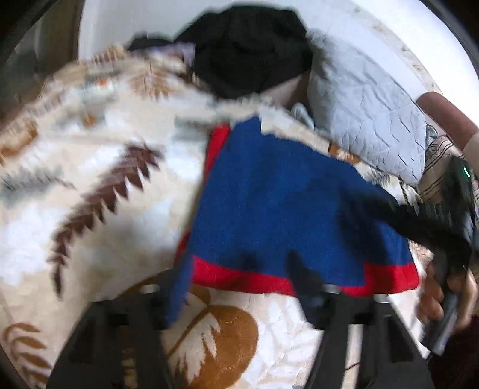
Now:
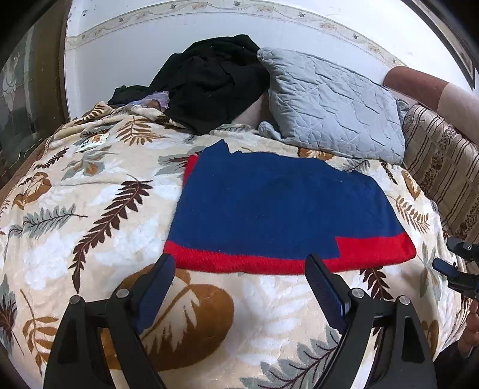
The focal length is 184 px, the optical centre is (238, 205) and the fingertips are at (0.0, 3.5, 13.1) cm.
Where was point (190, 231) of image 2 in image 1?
[211, 232]
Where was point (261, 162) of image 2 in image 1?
[294, 154]
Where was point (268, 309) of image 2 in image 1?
[292, 336]
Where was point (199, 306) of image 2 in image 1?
[220, 333]
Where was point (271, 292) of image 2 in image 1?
[296, 316]
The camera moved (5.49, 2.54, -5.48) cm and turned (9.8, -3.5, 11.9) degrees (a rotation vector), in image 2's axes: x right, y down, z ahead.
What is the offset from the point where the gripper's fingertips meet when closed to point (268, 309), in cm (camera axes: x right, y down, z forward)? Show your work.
In image 1: (292, 336)
Lens distortion: too large to triangulate
Depth ≈ 16.8 cm
Right of the camera ≈ 3.1 cm
Down from the camera ≈ 10.8 cm
Offset = (right, down, depth) − fingertips = (3.1, 10.8, 16.8) − (0.0, 3.5, 13.1) = (3.1, 7.3, 3.7) cm
Would closing now pinch that exact spot? no
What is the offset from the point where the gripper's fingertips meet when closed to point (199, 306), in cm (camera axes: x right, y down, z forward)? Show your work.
In image 1: (220, 333)
Lens distortion: too large to triangulate
Depth ≈ 15.9 cm
Right of the camera ≈ -3.9 cm
Down from the camera ≈ 10.0 cm
Offset = (right, down, depth) − fingertips = (-3.9, 10.0, 15.9) − (0.0, 3.5, 13.1) = (-3.9, 6.5, 2.8) cm
Would closing now pinch that exact spot? no
